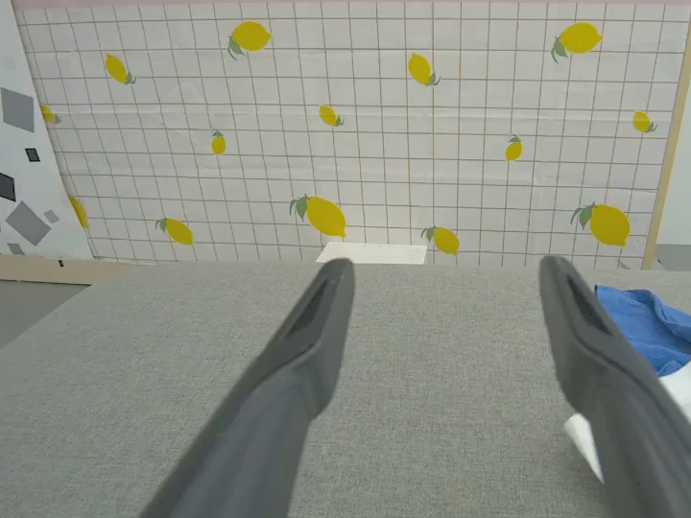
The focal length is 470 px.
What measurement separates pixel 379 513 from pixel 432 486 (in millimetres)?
30

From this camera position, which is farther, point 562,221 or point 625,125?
point 562,221

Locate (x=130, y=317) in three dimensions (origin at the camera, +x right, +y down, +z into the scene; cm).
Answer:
(-18.3, 4.9, 43.7)

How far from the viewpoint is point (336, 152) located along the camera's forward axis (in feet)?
3.068

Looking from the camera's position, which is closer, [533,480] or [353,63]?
[533,480]

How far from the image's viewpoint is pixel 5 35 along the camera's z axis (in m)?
0.977

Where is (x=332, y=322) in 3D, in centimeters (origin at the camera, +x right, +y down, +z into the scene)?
(-0.2, 1.2, 9.1)

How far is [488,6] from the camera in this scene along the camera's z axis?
2.460 ft

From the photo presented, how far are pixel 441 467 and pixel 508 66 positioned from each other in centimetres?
74.5

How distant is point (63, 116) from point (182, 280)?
755mm

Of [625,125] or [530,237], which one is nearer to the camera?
[625,125]

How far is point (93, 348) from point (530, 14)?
2.567 feet

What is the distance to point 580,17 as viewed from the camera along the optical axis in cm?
72.1

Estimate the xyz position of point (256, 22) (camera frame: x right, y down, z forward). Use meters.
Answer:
(-0.159, -0.428, 0.854)

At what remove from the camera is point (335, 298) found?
0.095 m

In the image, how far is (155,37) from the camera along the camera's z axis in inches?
35.90

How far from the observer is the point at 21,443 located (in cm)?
31.4

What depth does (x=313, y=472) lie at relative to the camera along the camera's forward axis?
0.259 meters

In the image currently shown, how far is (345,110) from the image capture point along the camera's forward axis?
89.2 cm

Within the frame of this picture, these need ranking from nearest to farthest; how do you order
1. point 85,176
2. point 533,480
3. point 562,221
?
point 533,480 → point 562,221 → point 85,176

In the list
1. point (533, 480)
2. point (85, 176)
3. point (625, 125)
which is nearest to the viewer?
point (533, 480)

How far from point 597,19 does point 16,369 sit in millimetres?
894
